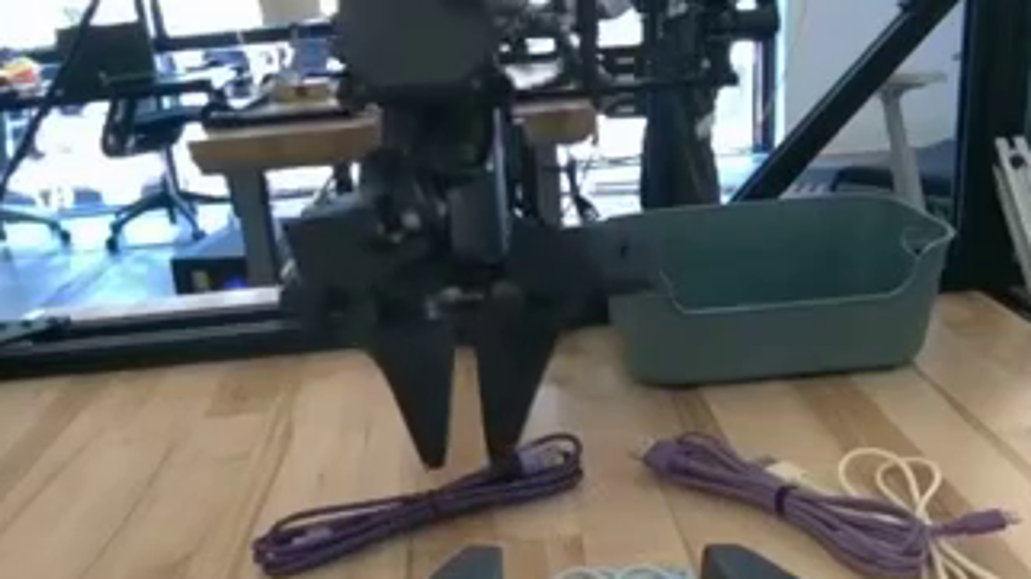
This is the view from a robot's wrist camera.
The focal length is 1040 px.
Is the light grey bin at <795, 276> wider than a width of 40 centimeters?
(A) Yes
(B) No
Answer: (B)
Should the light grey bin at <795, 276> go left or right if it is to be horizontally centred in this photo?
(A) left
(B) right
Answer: (A)
